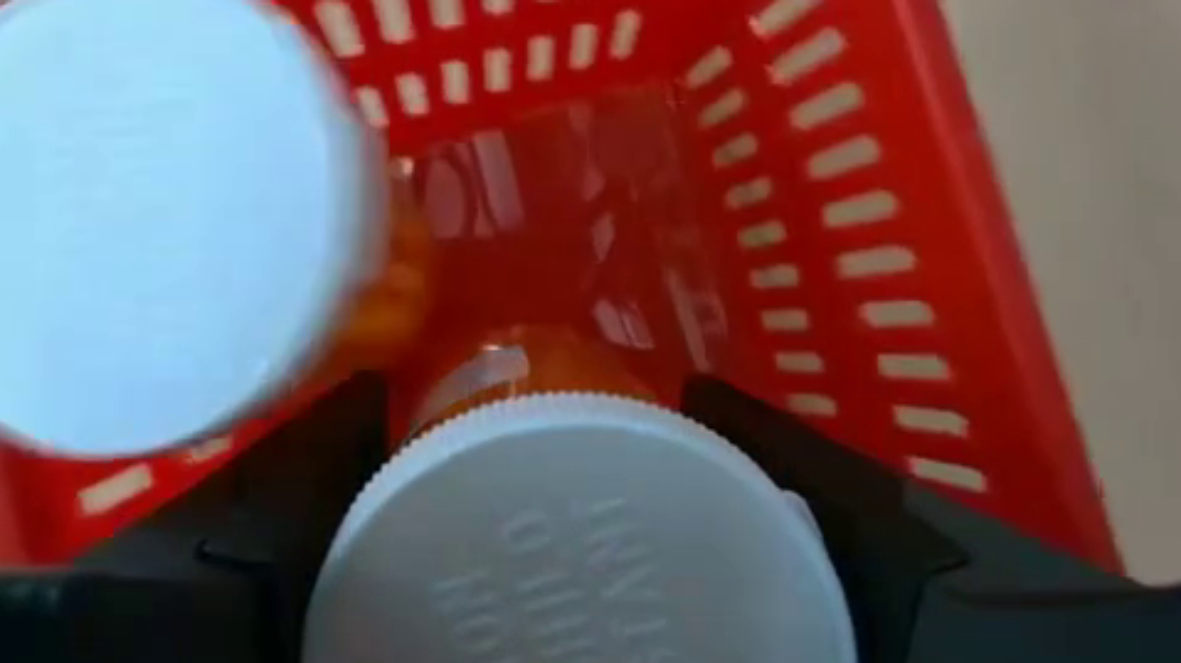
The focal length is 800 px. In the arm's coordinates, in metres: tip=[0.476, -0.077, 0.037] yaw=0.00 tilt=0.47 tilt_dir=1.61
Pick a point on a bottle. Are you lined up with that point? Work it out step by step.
Bottle: at (565, 558)
Where the gripper would land: (547, 418)
Offset right in the picture: about -0.002 m
Offset up in the picture: about -0.008 m
Picture right, in the arm's axes = (cos(yaw), sin(yaw)) = (cos(0.00), sin(0.00)) = (1.000, 0.000)
Picture up, in the arm's axes = (-sin(yaw), cos(yaw)) = (0.000, 1.000)
Move = offset right * picture right + offset up * picture up = -0.002 * (1.000, 0.000) + (-0.008) * (0.000, 1.000) = (-0.002, -0.008) m
New position = tip + move = (0.476, -0.077) + (-0.002, -0.008) = (0.474, -0.085) m
Length of the move = sqrt((-0.002)^2 + (-0.008)^2) = 0.008 m
Lined up (within 0.02 m)? 0.008 < 0.02, so yes
